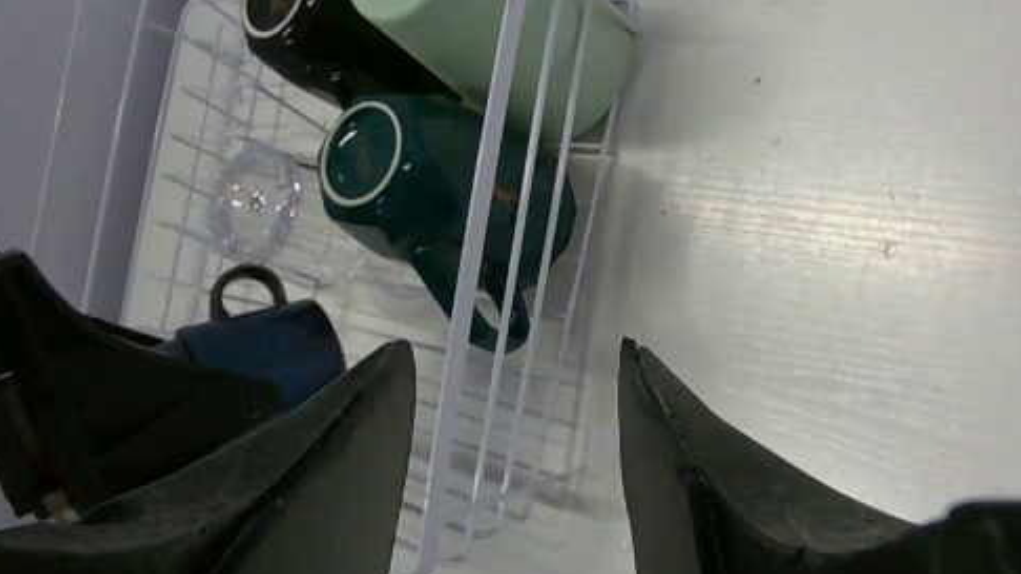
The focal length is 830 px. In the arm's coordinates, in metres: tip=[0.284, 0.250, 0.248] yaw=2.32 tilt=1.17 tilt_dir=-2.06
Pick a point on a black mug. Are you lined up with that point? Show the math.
Black mug: at (305, 3)
Where the gripper would land if lowered straight down: (890, 392)
Error right in the image: about -0.218 m
Error up in the image: about 0.184 m
Image right, in the arm's axes = (cos(yaw), sin(yaw)) = (cos(2.32), sin(2.32)) = (-0.681, 0.732)
Image up, in the arm's axes = (-sin(yaw), cos(yaw)) = (-0.732, -0.681)
Move = error right * image right + error up * image up = -0.218 * (-0.681, 0.732) + 0.184 * (-0.732, -0.681) = (0.014, -0.285) m
New position = tip + move = (0.284, 0.250) + (0.014, -0.285) = (0.298, -0.035) m
Length of the move = sqrt(0.014^2 + (-0.285)^2) = 0.285 m
Lined up (within 0.02 m)? 0.285 >= 0.02, so no
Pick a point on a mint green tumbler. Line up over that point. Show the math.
Mint green tumbler: at (486, 3)
Where the gripper would land if lowered straight down: (890, 392)
Error right in the image: about -0.116 m
Error up in the image: about 0.157 m
Image right, in the arm's axes = (cos(yaw), sin(yaw)) = (cos(2.32), sin(2.32)) = (-0.681, 0.732)
Image up, in the arm's axes = (-sin(yaw), cos(yaw)) = (-0.732, -0.681)
Move = error right * image right + error up * image up = -0.116 * (-0.681, 0.732) + 0.157 * (-0.732, -0.681) = (-0.036, -0.192) m
New position = tip + move = (0.284, 0.250) + (-0.036, -0.192) = (0.248, 0.058) m
Length of the move = sqrt((-0.036)^2 + (-0.192)^2) = 0.195 m
Lined up already (within 0.02 m)? 0.195 >= 0.02, so no
